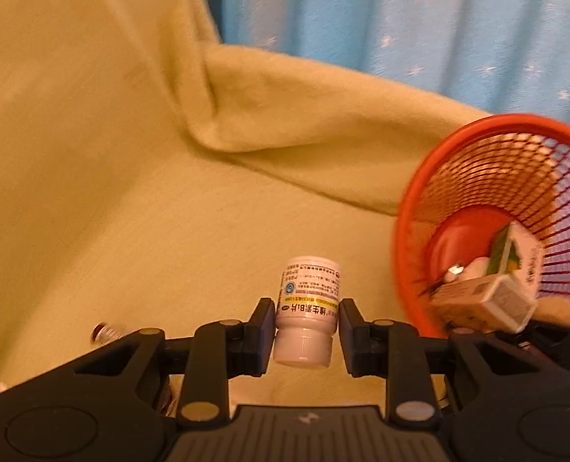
**Question:** The surface at (524, 49) — depth? Give it in inches.
**Answer:** ~17.3 inches.

**Question:** I'd like the distance from the camera to the surface at (108, 251). Give it in inches.
**Answer:** ~15.4 inches.

**Question:** Where along the depth axis is the white pill bottle seen at (309, 310), counting from the camera? Give it in inches.
**Answer:** ~5.3 inches.

**Question:** Estimate depth: the surface at (7, 206). Give it in inches.
**Answer:** ~10.1 inches.

**Question:** please estimate depth for the surface at (456, 14)
Give it in inches.
**Answer:** ~16.9 inches.

**Question:** Measured from the camera, is the surface at (357, 176) farther than the surface at (522, 330)?
**Answer:** Yes.

**Question:** Give me the depth of the surface at (493, 92). Give it in inches.
**Answer:** ~20.3 inches.

